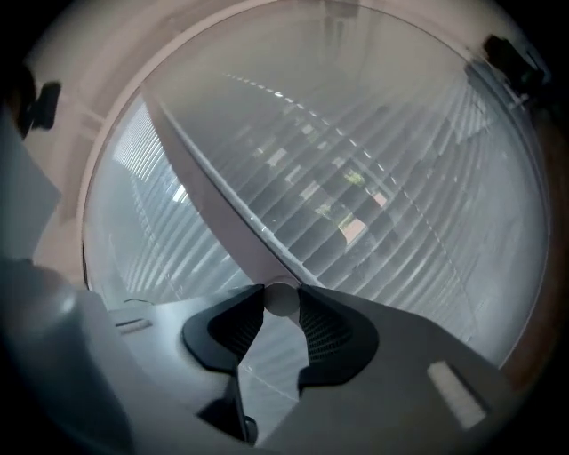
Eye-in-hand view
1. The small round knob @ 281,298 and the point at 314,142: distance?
13.6 cm
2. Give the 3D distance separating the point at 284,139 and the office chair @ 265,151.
Office chair not visible
